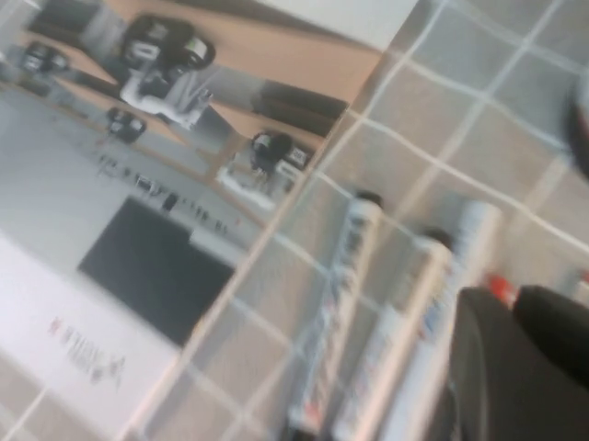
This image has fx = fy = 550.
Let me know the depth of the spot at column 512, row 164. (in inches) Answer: 10.8 inches
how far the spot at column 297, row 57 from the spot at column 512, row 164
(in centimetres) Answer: 12.8 centimetres
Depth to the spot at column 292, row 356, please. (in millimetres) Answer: 266 millimetres
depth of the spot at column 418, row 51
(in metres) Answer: 0.299 metres
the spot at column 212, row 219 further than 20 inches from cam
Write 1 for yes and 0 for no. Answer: 0
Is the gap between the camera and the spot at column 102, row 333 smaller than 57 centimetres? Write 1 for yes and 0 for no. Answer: 1
